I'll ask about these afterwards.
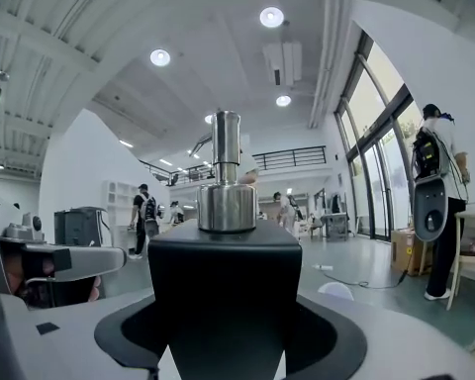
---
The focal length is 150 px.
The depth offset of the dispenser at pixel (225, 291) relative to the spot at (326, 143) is -553 cm.
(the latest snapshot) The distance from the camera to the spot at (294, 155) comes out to 601 cm.
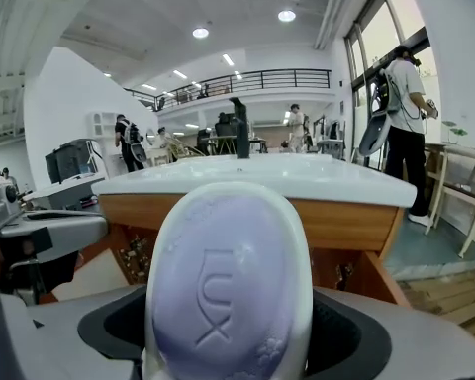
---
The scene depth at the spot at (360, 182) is 15 cm.
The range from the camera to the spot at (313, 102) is 508 cm.
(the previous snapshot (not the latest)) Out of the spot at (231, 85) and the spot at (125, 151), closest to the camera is the spot at (125, 151).
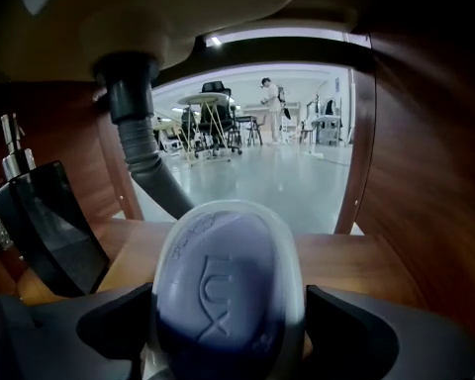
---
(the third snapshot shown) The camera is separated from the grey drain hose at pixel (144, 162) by 12 cm.
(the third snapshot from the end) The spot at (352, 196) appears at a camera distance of 422 cm.
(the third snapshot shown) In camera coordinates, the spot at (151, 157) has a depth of 13 cm.
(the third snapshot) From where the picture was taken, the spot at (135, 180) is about 13 cm away.
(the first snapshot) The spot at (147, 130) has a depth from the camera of 632 cm.
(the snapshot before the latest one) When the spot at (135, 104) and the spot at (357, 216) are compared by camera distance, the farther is the spot at (135, 104).
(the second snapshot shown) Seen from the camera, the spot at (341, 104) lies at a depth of 413 cm.
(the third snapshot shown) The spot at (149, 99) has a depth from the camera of 11 cm.
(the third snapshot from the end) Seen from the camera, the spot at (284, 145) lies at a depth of 629 cm.
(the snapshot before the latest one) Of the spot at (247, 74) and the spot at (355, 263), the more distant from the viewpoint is the spot at (247, 74).
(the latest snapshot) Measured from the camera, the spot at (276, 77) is 473 cm away.
